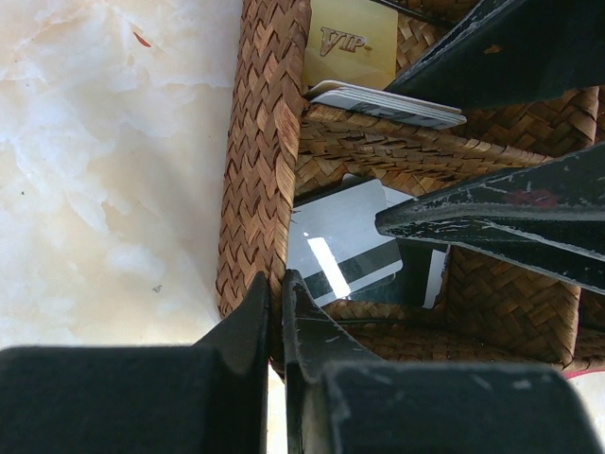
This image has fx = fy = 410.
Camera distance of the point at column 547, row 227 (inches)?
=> Around 5 in.
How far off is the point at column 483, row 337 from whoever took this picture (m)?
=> Close to 0.23 m.
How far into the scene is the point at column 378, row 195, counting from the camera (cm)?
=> Somewhere near 23 cm.
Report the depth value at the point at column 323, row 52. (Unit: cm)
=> Approximately 22 cm.
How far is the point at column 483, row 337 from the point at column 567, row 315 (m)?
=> I get 0.05 m.
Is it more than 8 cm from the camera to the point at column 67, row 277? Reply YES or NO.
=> YES
